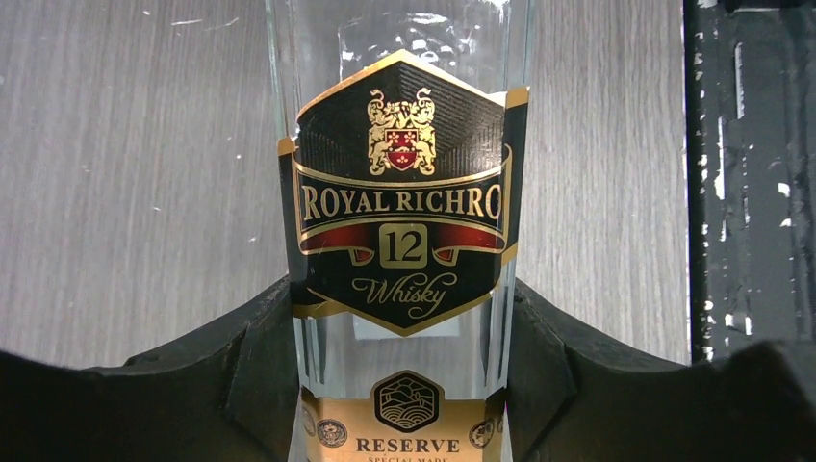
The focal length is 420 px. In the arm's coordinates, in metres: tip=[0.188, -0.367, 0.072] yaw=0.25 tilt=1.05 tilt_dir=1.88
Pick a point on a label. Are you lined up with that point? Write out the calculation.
Label: at (400, 163)
Going straight down, the gripper lands at: (401, 283)
Gap right in the image ≈ 0.006 m
Gap up in the image ≈ 0.026 m
Image right, in the arm's axes = (cos(yaw), sin(yaw)) = (cos(0.25), sin(0.25)) = (0.969, 0.247)
Image up, in the arm's axes = (-sin(yaw), cos(yaw)) = (-0.247, 0.969)
Move = gap right * image right + gap up * image up = 0.006 * (0.969, 0.247) + 0.026 * (-0.247, 0.969) = (-0.001, 0.027) m
New position = tip + move = (0.188, -0.367) + (-0.001, 0.027) = (0.187, -0.340) m
Distance to move = sqrt((-0.001)^2 + 0.027^2) = 0.027 m
Lined up (within 0.02 m)? 0.027 >= 0.02, so no
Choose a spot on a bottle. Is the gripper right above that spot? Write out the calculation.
Bottle: at (397, 69)
Going straight down, the gripper lands at: (401, 283)
Gap right in the image ≈ 0.006 m
Gap up in the image ≈ 0.047 m
Image right, in the arm's axes = (cos(yaw), sin(yaw)) = (cos(0.25), sin(0.25)) = (0.969, 0.247)
Image up, in the arm's axes = (-sin(yaw), cos(yaw)) = (-0.247, 0.969)
Move = gap right * image right + gap up * image up = 0.006 * (0.969, 0.247) + 0.047 * (-0.247, 0.969) = (-0.006, 0.047) m
New position = tip + move = (0.188, -0.367) + (-0.006, 0.047) = (0.182, -0.320) m
Distance to move = sqrt((-0.006)^2 + 0.047^2) = 0.047 m
Lined up (within 0.02 m)? 0.047 >= 0.02, so no
